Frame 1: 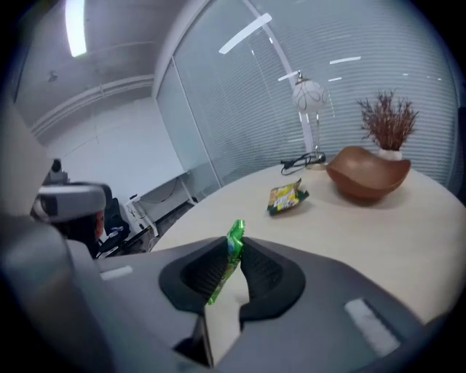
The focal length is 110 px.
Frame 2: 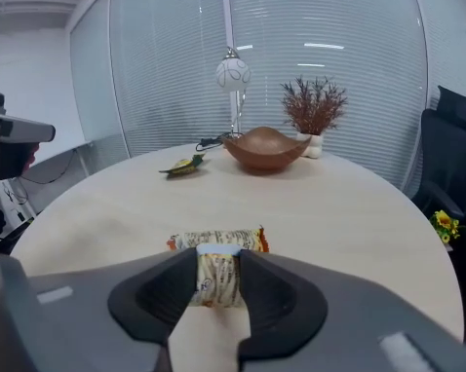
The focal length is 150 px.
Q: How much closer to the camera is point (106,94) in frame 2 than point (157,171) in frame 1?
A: 0.879m
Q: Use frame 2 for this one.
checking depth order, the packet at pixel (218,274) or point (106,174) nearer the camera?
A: the packet at pixel (218,274)
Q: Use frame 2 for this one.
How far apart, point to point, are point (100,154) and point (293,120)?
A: around 2.108m
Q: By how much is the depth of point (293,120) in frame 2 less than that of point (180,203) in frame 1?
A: 1.676m
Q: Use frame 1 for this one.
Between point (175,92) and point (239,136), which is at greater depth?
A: point (175,92)
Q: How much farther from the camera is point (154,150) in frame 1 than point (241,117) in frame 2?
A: 1.002m
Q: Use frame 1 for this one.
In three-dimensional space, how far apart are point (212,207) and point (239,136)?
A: around 0.700m
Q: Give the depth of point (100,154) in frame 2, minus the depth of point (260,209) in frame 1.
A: 1.083m
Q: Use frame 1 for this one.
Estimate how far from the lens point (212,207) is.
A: around 0.445m
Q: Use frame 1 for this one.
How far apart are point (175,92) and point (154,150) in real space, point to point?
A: around 1.129m
